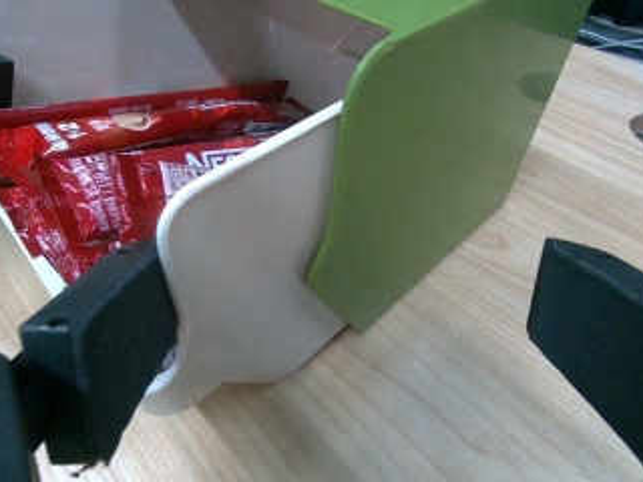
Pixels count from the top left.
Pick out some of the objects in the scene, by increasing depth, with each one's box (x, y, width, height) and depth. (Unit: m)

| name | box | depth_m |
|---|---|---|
| red snack packet | [38, 153, 93, 90] | 0.149 |
| red snack packet | [113, 135, 156, 108] | 0.154 |

